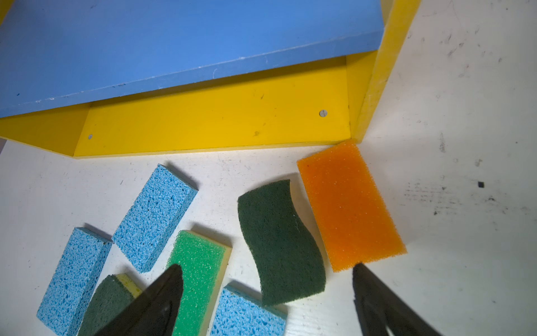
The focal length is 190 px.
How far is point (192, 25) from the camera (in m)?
0.145
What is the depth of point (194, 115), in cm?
29.7
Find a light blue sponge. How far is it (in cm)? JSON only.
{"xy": [153, 216], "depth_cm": 26.2}
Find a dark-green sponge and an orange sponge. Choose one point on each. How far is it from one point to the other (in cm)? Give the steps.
Dark-green sponge: pixel (280, 242), depth: about 19.6 cm
Orange sponge: pixel (355, 223), depth: about 18.7 cm
Offset in the image plane: about 7.6 cm
Depth offset = 19.6 - 18.7 = 0.9 cm
Straight-line distance = sqrt(offset in the image plane^2 + depth offset^2) = sqrt(7.6^2 + 0.9^2) = 7.7 cm
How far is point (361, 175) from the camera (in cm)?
19.7
